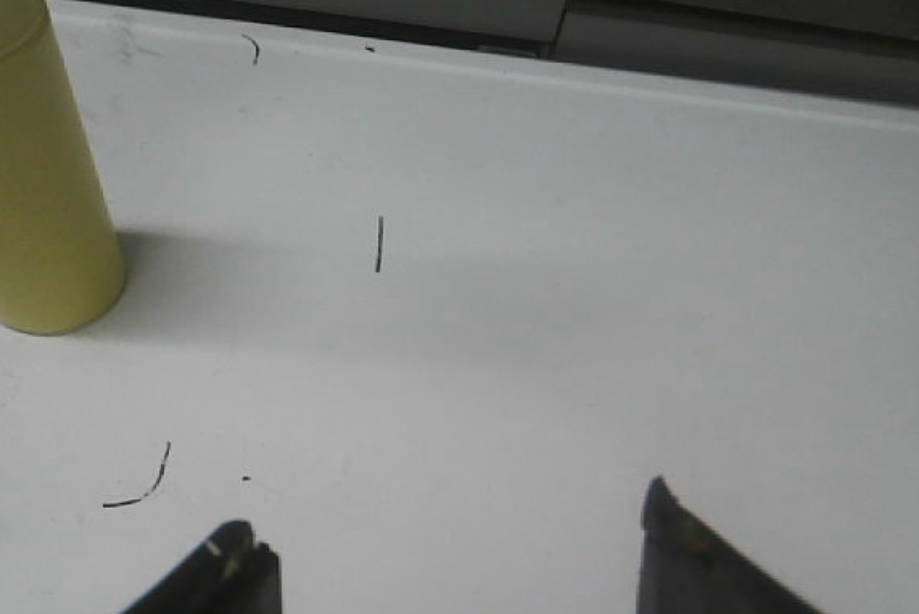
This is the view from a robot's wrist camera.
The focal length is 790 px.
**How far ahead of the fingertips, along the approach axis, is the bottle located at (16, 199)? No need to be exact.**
0.20 m

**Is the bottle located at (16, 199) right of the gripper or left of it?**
Left

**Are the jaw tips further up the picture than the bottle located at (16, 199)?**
No

